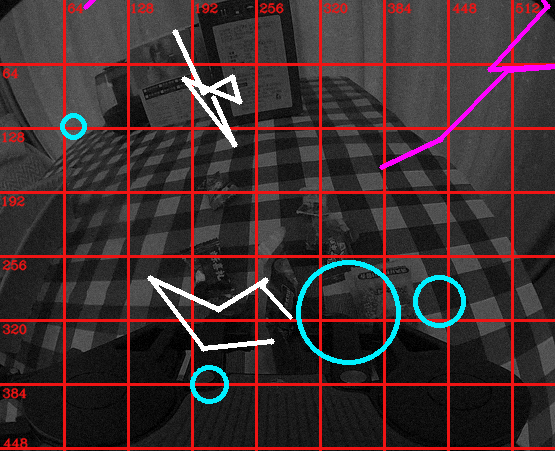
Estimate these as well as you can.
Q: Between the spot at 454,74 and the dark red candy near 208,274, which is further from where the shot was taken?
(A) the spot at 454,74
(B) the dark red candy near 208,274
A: (A) the spot at 454,74
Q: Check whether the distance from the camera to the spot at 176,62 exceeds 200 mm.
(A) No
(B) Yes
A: (B) Yes
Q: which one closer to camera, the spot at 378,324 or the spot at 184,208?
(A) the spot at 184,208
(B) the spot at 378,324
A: (B) the spot at 378,324
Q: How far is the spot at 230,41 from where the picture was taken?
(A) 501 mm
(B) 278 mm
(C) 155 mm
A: (B) 278 mm
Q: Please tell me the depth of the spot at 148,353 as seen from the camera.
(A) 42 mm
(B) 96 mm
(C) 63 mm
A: (C) 63 mm
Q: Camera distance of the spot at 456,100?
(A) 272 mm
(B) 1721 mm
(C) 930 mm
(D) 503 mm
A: (D) 503 mm
